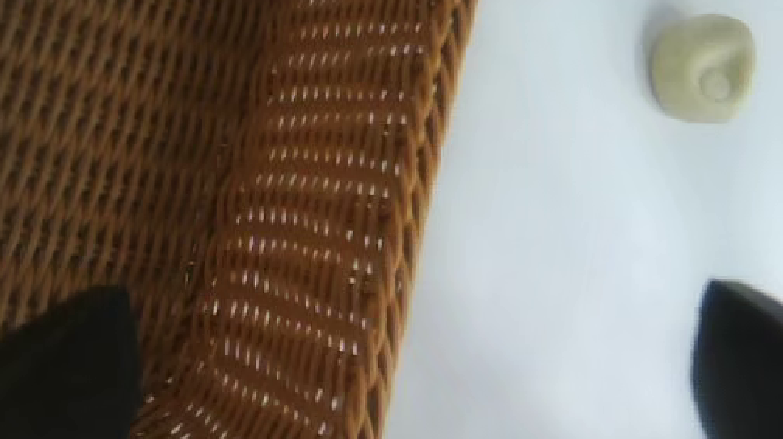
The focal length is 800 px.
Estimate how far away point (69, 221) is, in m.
0.263
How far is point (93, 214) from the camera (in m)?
0.268
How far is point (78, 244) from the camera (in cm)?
26.5
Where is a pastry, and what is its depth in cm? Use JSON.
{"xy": [704, 64], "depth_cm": 44.4}
